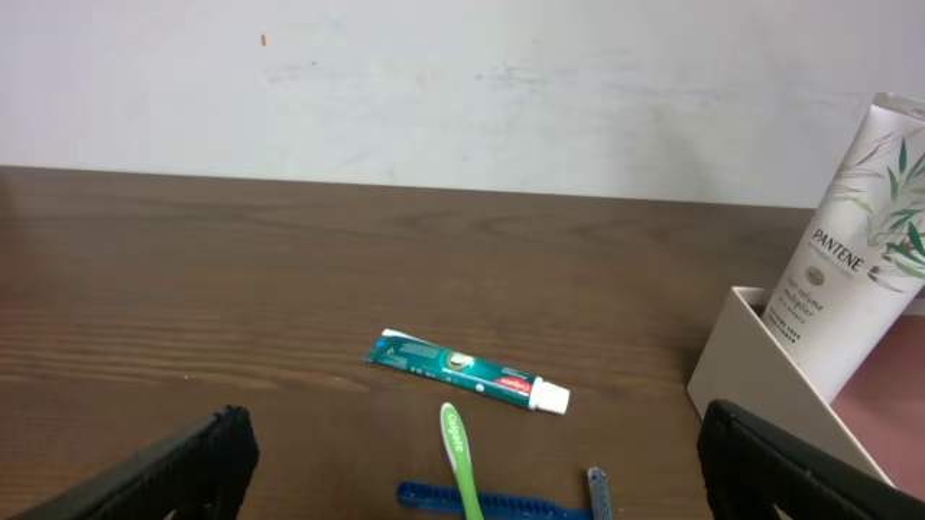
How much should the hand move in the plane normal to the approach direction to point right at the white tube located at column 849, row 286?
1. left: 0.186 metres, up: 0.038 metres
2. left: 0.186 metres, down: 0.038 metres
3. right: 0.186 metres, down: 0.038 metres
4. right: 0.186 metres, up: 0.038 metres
3.
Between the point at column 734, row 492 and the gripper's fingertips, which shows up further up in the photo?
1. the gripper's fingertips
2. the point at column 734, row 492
1.
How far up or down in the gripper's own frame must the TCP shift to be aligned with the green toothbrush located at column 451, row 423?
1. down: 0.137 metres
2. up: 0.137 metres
1.
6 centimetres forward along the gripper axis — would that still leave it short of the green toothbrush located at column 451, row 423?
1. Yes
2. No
1.
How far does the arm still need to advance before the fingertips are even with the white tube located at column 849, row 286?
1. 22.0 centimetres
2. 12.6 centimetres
2.
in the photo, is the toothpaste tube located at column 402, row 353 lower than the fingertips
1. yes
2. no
2.
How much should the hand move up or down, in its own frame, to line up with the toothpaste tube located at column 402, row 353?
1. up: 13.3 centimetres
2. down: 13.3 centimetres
2.
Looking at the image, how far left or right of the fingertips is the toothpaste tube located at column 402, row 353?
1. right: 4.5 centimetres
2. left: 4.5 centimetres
2.
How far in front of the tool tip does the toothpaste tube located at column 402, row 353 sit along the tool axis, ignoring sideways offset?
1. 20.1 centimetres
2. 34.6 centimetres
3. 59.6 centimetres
1.
